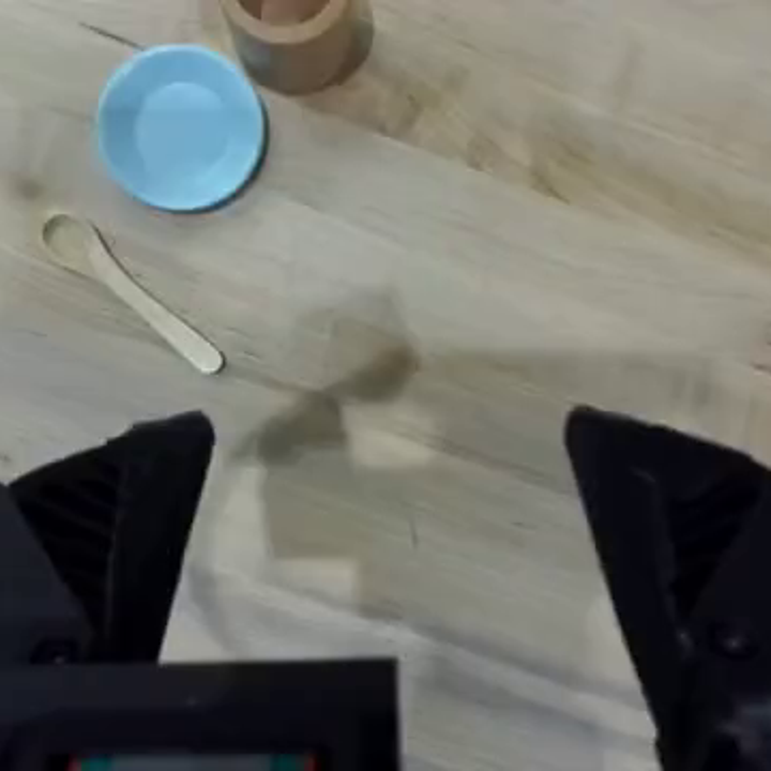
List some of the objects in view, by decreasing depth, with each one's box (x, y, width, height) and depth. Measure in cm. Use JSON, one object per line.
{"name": "wooden spoon", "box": [41, 212, 184, 163], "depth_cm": 38.1}
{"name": "light blue plate", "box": [96, 45, 170, 167], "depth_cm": 38.1}
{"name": "wooden cup", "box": [221, 0, 137, 94], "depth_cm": 33.2}

